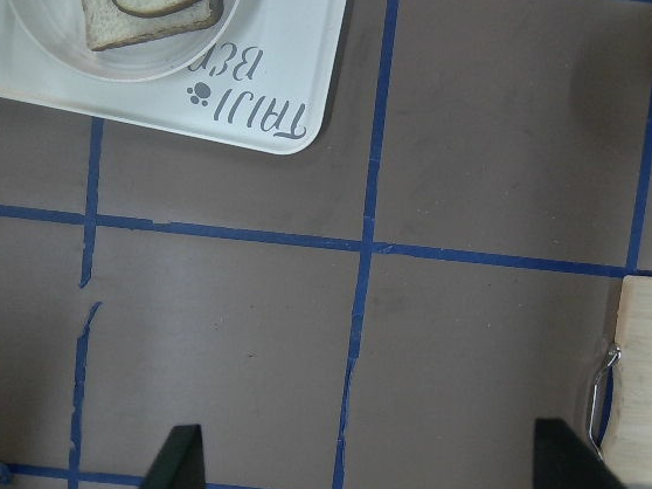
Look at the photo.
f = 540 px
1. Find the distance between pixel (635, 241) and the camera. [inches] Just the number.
18.9
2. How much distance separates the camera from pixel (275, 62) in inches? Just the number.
18.2
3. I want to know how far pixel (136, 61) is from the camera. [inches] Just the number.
18.2
